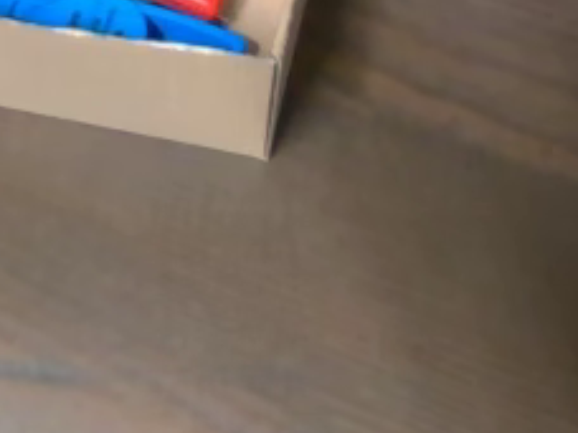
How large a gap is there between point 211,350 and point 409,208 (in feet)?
0.389

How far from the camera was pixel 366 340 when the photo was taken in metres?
0.396

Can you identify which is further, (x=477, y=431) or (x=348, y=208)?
(x=348, y=208)

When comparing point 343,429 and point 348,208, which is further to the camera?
point 348,208

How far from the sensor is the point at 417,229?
0.416 metres

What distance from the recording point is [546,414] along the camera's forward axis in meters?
0.391

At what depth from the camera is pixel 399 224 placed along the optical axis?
41.5 cm

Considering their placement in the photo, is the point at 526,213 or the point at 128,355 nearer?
the point at 128,355

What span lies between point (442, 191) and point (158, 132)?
0.465ft

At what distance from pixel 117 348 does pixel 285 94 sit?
154 millimetres

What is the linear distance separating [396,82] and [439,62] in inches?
0.96

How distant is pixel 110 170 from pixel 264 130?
0.084m

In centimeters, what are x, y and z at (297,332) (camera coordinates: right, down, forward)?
(0.3, 5.6, 39.4)

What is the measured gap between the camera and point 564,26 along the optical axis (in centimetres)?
45.7

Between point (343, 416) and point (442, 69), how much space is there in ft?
0.601

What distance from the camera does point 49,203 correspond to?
40.5cm

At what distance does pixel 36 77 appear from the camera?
375 mm

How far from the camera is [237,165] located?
0.419 metres

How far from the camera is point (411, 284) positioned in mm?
406

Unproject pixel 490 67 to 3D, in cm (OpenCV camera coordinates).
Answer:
(9.8, -7.3, 44.7)

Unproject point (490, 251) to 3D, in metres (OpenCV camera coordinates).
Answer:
(0.093, 0.018, 0.415)
